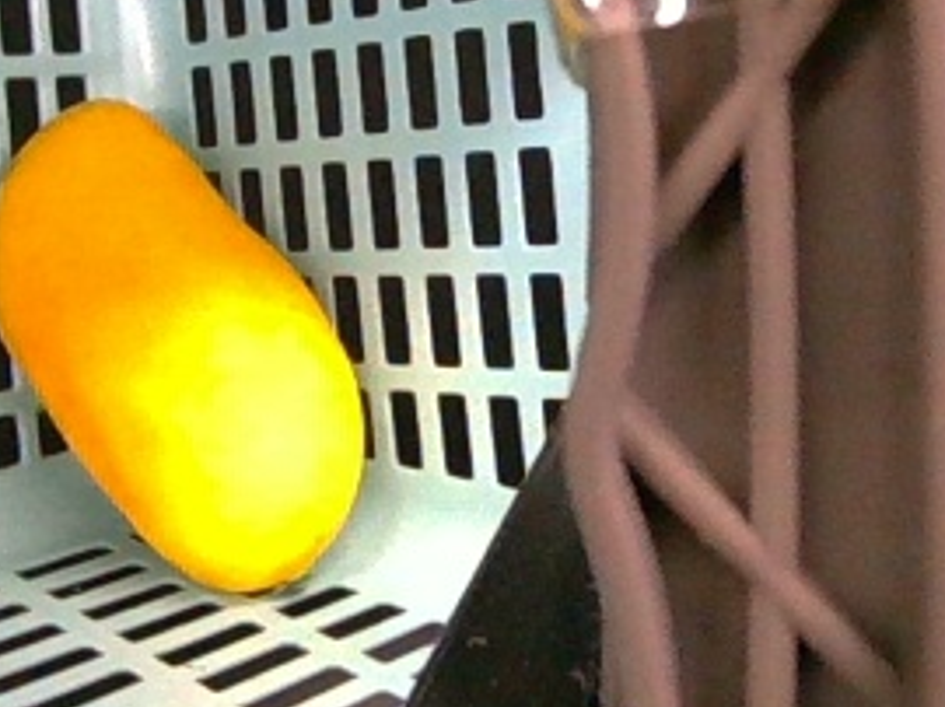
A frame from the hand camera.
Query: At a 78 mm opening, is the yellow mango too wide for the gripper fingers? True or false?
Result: False
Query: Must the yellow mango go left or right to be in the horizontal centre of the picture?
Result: right
